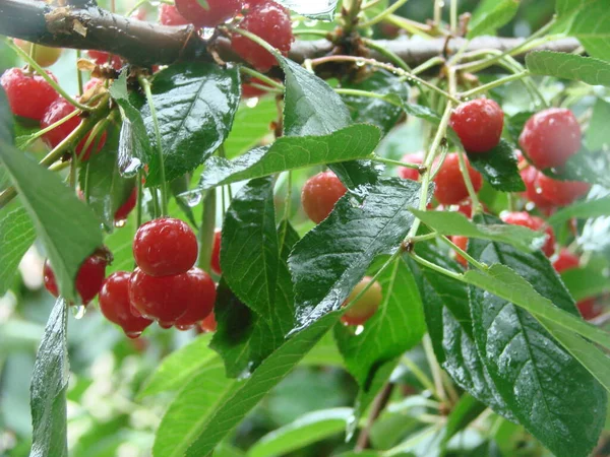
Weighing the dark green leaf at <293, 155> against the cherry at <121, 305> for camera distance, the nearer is the dark green leaf.
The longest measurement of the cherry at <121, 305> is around 0.023 metres.
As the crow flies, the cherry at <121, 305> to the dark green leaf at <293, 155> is 0.099 metres.
